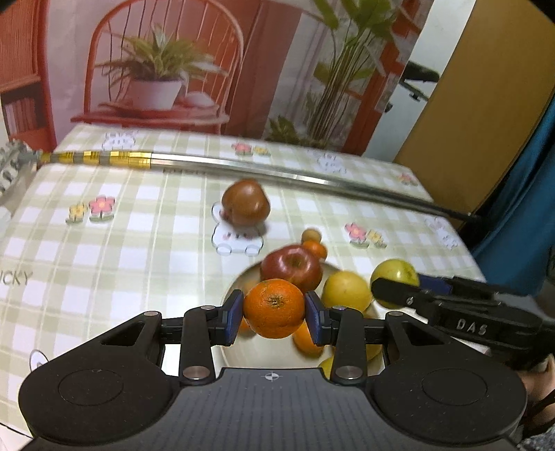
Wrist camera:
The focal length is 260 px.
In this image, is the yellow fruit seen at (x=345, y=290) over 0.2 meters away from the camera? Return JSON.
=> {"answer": true}
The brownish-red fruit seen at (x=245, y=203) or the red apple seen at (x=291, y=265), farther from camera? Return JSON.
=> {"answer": "brownish-red fruit"}
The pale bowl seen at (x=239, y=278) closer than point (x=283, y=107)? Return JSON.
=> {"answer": true}
